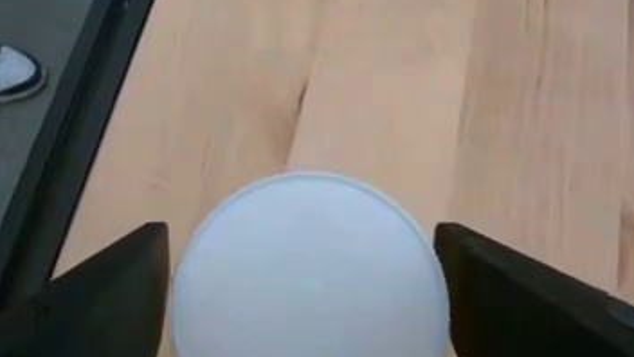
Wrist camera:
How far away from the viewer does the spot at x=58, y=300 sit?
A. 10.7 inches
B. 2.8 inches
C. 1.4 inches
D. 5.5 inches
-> B
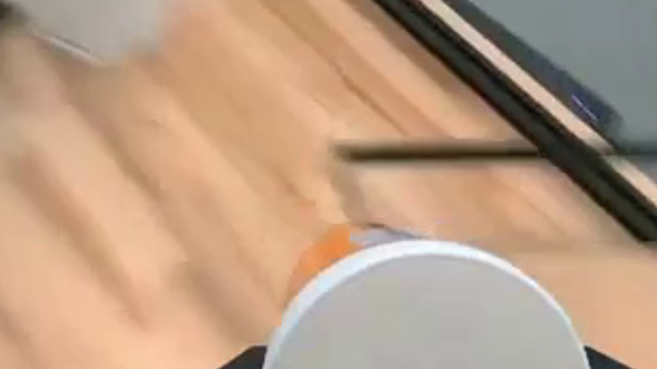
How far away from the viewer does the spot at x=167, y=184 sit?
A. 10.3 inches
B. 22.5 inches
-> B
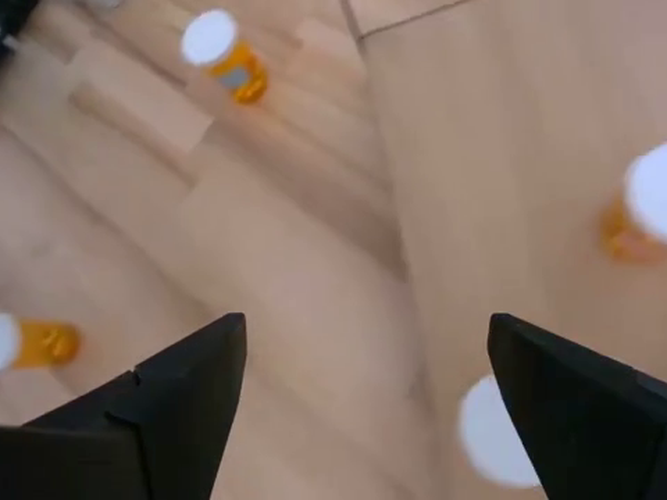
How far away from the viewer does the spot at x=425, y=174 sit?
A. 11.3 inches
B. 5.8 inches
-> A
